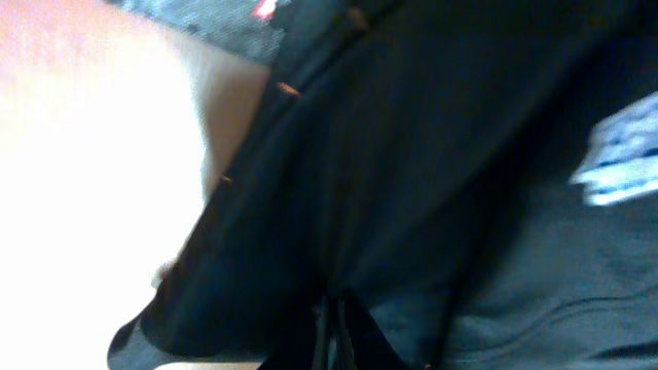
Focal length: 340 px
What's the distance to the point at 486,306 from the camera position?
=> Roughly 3.9 inches.
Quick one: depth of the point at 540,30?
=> Roughly 2.8 inches.
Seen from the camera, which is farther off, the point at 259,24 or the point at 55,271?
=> The point at 55,271.
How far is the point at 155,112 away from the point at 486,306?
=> Roughly 4.0 inches.
